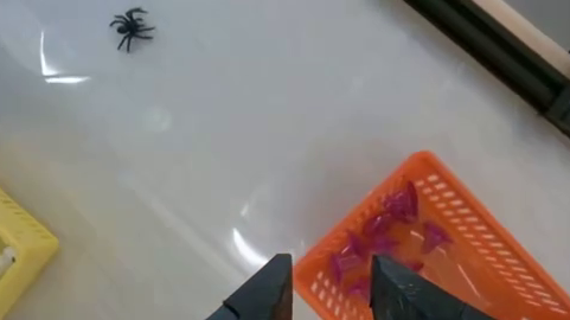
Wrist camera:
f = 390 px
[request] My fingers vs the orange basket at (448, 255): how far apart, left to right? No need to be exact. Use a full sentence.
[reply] The left/right gap between the gripper fingers and the orange basket at (448, 255) measures 91 millimetres right.
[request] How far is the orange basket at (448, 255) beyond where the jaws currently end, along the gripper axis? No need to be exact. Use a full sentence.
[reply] Moving straight along its axis, the tool tip reaches the level of the orange basket at (448, 255) after 148 millimetres.
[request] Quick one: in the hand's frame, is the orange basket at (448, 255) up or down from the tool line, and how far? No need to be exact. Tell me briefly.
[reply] Move the gripper 69 millimetres down.
